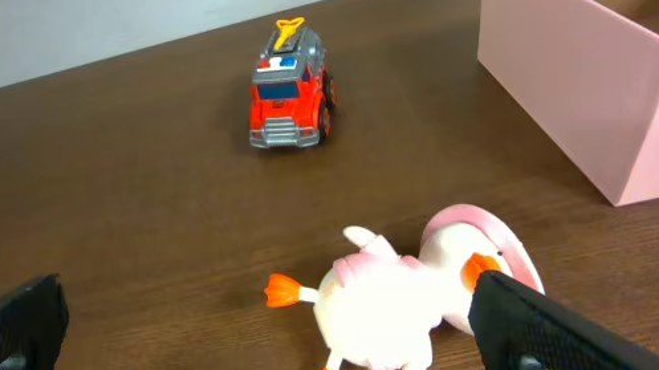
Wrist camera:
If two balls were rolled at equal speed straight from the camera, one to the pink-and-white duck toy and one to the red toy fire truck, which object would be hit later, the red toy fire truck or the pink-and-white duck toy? The red toy fire truck
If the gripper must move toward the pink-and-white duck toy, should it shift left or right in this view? Right
